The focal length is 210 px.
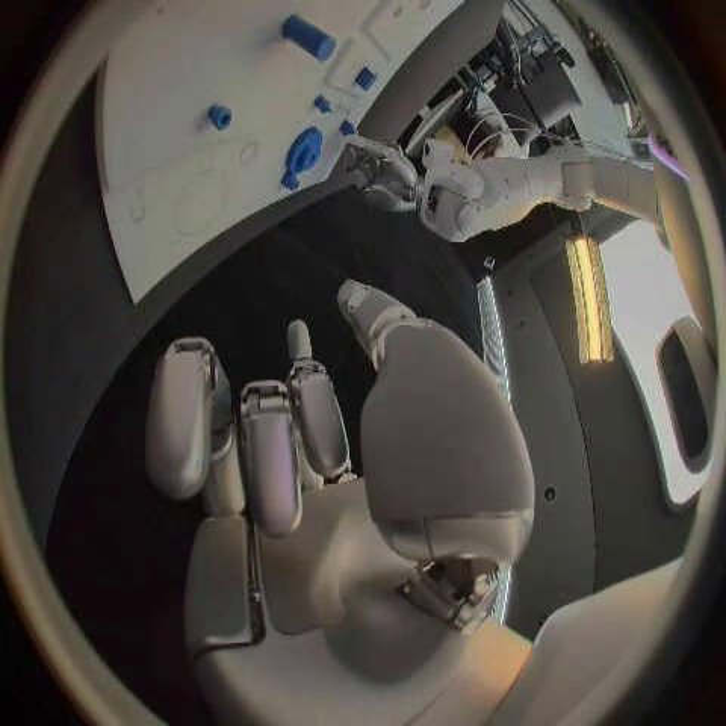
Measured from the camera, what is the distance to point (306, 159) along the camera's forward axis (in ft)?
0.706

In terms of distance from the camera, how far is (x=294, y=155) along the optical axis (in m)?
0.201
